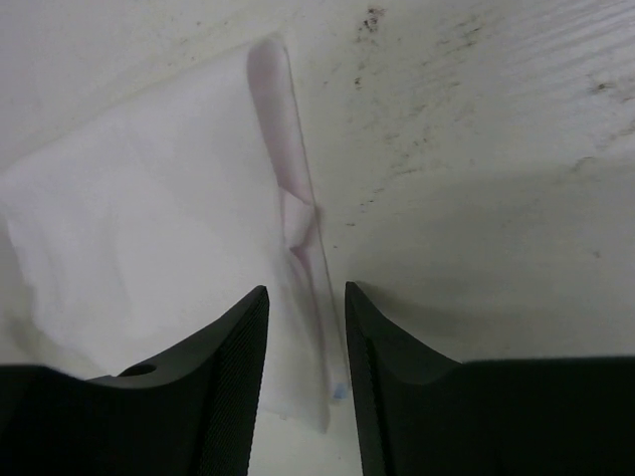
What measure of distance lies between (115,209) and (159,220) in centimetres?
5.0

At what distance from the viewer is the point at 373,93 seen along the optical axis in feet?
0.424

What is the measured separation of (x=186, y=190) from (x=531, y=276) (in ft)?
0.521

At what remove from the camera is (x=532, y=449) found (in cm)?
2.9

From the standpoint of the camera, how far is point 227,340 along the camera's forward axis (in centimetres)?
9.2

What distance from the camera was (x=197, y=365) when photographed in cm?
7.7

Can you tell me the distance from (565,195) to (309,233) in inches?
3.45

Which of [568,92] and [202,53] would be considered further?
[202,53]

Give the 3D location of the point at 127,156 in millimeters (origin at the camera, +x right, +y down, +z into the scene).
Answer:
(-109, -47, 227)

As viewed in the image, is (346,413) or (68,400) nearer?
(68,400)

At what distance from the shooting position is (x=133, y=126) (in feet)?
0.711

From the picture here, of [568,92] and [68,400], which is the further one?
[568,92]

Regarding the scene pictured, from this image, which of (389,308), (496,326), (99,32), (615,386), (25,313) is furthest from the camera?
(25,313)

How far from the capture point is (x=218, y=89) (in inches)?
6.74

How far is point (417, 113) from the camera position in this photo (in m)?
0.122

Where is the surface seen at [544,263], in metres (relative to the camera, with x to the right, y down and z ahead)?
(0.063, 0.007, 0.109)

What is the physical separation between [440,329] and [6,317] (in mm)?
550

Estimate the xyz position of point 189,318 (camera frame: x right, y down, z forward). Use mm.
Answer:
(-73, 46, 223)

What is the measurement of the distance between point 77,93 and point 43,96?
0.055 meters

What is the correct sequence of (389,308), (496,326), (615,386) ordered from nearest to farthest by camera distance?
(615,386) < (496,326) < (389,308)

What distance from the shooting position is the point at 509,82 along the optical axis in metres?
0.105

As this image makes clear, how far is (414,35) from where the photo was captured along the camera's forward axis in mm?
117

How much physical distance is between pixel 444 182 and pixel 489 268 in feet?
0.096
